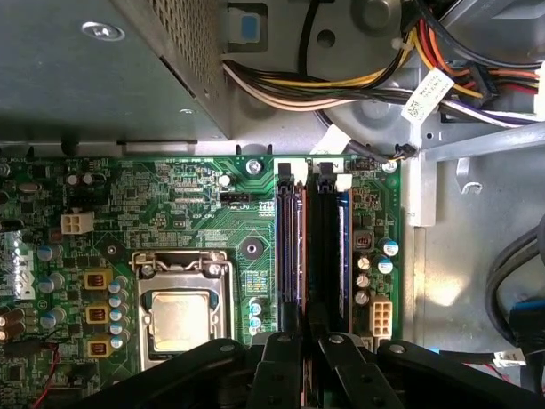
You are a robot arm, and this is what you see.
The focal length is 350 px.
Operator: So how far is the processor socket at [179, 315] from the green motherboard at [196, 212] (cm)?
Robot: Estimated: 5.5 cm.
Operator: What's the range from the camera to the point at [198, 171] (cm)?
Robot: I'd say 18.6 cm.
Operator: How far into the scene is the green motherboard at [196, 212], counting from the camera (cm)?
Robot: I'd say 18.7 cm.
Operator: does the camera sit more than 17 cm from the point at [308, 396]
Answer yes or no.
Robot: No.
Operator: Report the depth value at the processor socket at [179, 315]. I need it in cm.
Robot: It's 18.5 cm away.
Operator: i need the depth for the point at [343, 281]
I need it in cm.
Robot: Around 16.5 cm.
